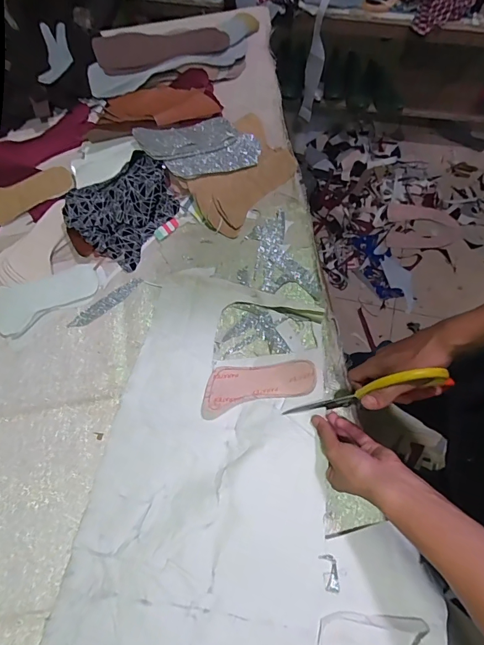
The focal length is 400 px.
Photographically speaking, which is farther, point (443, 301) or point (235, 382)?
point (443, 301)

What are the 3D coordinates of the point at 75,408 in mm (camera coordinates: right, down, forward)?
(-246, 128, 594)

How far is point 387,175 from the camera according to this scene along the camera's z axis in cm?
156.9

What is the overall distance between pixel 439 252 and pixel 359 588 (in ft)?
4.212

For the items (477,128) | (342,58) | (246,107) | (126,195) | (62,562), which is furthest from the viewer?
(477,128)

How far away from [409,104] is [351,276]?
631mm

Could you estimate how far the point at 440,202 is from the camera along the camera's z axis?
5.062 ft

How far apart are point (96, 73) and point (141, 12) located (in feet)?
1.555

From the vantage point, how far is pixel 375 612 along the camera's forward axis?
0.491 meters

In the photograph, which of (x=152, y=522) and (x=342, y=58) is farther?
(x=342, y=58)

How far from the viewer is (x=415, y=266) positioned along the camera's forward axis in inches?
57.88

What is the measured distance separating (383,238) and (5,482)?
1387 millimetres

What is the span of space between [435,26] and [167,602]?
1.304m

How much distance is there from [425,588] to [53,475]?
0.511 meters

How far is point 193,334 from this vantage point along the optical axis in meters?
0.631

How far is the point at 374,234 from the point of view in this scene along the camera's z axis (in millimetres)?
1508

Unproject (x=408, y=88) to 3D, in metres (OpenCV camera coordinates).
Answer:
(0.583, -0.824, 1.407)

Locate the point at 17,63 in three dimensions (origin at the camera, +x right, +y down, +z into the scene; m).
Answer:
(-0.400, -0.462, 0.712)

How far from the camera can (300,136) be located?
1694 mm

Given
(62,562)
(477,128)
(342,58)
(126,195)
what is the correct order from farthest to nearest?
(477,128) → (342,58) → (126,195) → (62,562)

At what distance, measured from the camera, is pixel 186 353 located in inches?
24.42

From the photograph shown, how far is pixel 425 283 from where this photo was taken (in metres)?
1.453

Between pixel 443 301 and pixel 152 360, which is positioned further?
pixel 443 301
